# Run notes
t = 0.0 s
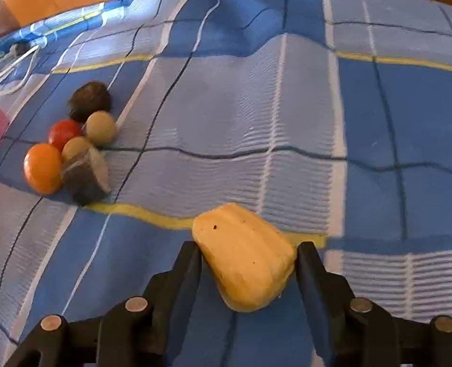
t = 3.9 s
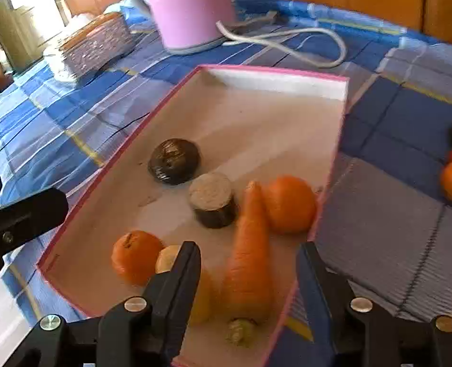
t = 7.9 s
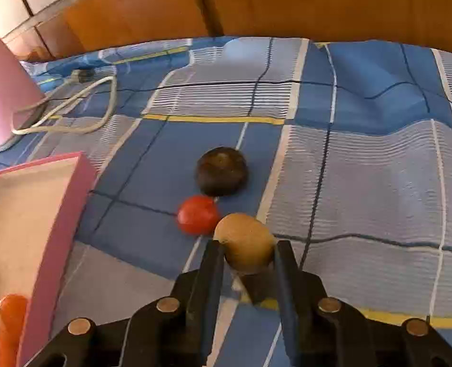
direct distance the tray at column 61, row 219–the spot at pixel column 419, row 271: 11in
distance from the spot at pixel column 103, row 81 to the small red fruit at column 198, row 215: 14in
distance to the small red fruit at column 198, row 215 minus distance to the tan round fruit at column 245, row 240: 3in
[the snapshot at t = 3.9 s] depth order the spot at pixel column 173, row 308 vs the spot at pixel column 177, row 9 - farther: The spot at pixel column 177, row 9
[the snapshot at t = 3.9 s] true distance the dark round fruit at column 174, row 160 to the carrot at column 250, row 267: 5in
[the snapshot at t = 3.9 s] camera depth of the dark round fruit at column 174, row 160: 10in
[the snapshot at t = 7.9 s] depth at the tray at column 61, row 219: 9in
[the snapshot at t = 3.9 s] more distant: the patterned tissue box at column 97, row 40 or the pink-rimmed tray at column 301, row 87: The patterned tissue box
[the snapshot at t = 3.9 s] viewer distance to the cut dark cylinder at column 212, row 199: 8in
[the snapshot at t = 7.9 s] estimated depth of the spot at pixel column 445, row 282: 5in
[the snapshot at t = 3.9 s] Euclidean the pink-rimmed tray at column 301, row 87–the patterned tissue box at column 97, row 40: 17in
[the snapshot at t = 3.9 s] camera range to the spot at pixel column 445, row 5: 12in
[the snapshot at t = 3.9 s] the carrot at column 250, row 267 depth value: 7in
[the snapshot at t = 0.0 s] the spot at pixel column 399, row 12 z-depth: 8in
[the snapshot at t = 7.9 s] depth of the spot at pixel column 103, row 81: 17in
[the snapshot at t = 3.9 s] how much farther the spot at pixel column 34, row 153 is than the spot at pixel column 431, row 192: 7in
